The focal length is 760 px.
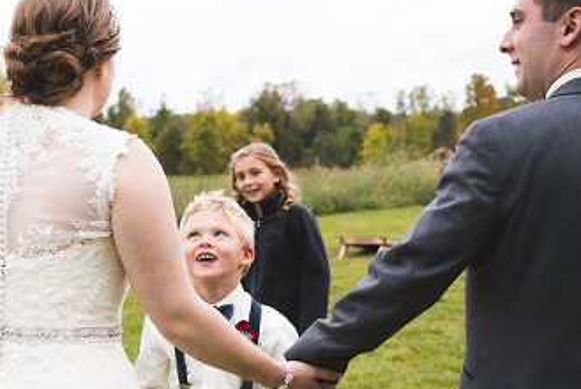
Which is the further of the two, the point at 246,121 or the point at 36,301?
the point at 246,121

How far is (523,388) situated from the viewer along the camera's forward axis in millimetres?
2026

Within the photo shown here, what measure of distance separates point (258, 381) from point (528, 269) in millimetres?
888

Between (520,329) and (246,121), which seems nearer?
(520,329)

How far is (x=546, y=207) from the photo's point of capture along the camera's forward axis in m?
2.00

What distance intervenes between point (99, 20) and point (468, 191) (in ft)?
3.52

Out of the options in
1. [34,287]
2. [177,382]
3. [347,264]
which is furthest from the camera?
[347,264]

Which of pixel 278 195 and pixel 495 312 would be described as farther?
pixel 278 195

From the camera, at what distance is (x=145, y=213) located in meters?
1.98

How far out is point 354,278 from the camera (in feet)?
41.7

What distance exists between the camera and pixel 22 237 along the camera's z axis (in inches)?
77.7

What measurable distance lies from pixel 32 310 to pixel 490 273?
1.25m

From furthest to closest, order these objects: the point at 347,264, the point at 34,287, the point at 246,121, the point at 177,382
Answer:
the point at 246,121 > the point at 347,264 > the point at 177,382 > the point at 34,287

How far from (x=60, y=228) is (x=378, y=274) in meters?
0.88

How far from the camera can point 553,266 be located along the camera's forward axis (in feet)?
6.56

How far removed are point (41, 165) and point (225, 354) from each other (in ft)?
2.46

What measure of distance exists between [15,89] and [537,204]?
142cm

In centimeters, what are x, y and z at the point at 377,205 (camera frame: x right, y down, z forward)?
(267, 41, 2415)

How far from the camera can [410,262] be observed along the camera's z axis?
82.7 inches

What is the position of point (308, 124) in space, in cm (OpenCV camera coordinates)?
(107, -437, 5027)

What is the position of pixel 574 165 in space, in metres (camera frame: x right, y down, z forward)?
(0.71, -0.07, 2.00)

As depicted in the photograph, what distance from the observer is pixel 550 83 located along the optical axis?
91.4 inches

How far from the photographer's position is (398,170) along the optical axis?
87.1 ft
